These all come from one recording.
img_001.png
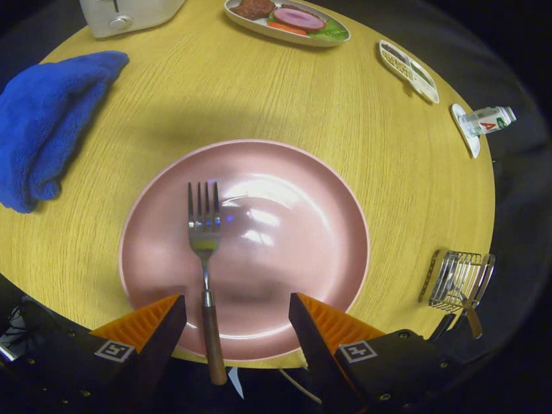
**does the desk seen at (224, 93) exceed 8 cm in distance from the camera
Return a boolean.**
true

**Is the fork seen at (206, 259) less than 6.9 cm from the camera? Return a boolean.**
false

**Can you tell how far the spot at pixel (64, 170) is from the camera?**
roughly 12.5 cm

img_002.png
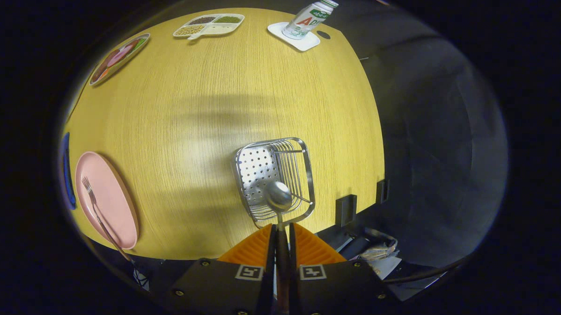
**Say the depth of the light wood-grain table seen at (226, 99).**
roughly 22.9 cm

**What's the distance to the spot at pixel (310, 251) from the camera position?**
roughly 8.5 cm

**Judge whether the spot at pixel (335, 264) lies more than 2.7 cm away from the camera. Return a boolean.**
true

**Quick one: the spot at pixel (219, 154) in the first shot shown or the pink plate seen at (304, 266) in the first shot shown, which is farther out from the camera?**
the pink plate seen at (304, 266) in the first shot shown

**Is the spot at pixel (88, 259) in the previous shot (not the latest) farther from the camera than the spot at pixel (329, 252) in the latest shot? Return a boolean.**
true

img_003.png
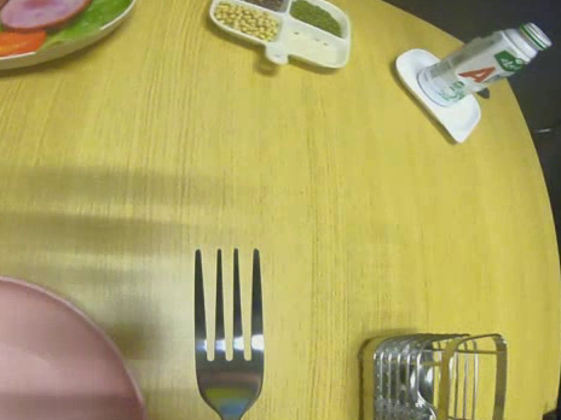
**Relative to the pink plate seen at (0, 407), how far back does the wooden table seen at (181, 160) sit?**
roughly 12.9 cm

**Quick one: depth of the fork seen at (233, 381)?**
roughly 12.0 cm

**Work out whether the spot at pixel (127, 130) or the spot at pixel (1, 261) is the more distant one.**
the spot at pixel (127, 130)

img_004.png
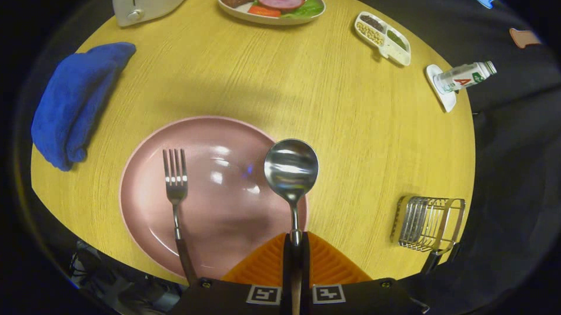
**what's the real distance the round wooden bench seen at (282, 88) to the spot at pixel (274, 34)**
roughly 12.2 cm

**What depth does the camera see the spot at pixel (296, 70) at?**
roughly 24.8 cm

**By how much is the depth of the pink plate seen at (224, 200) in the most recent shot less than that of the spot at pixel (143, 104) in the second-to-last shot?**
10.1 cm

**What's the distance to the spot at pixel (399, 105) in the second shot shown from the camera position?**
roughly 46.7 cm

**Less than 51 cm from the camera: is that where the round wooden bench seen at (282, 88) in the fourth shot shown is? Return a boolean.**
true

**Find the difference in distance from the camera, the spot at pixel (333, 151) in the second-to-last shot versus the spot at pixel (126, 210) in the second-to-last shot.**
roughly 9.8 cm

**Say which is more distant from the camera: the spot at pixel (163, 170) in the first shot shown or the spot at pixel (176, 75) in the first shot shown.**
the spot at pixel (176, 75) in the first shot shown

